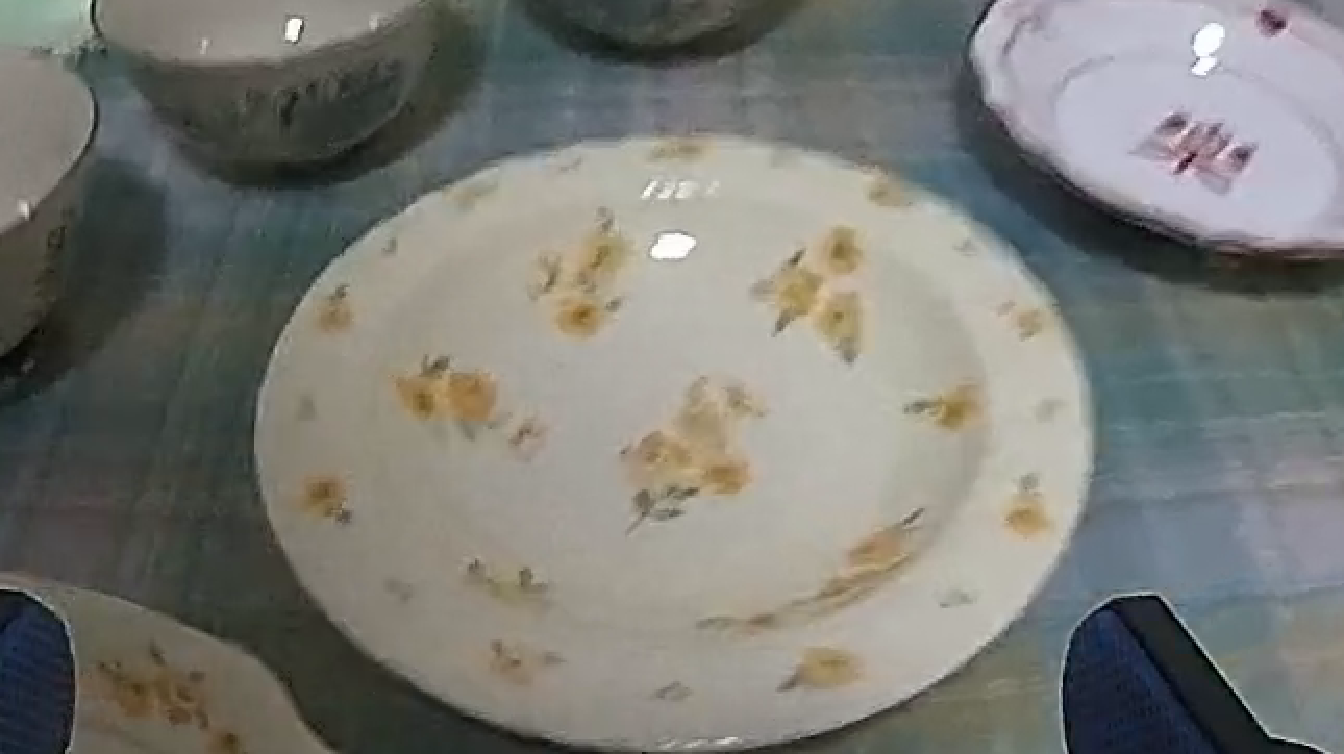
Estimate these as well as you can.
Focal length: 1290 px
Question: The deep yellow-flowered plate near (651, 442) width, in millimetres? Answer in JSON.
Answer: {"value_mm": 201}

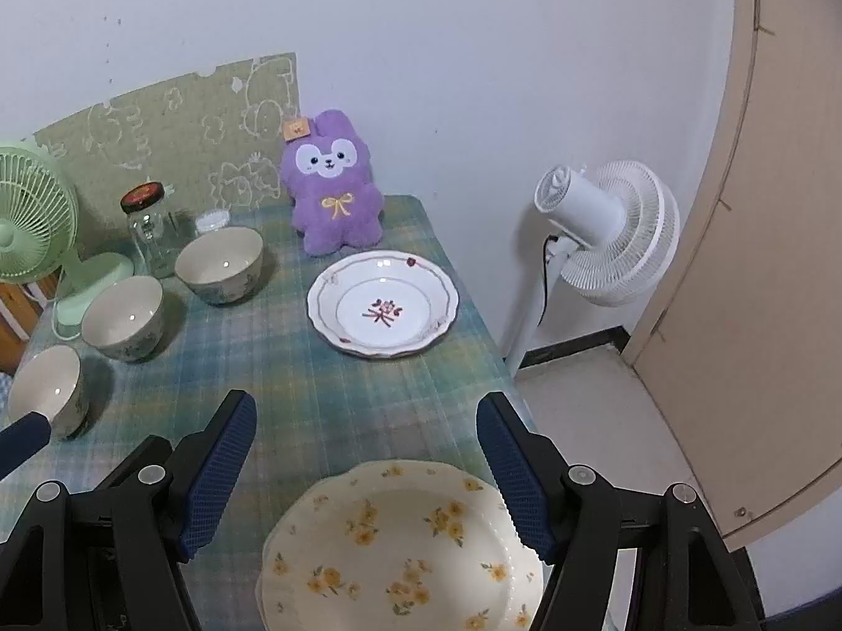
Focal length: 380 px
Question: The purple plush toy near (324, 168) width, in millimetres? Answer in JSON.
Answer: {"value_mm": 122}

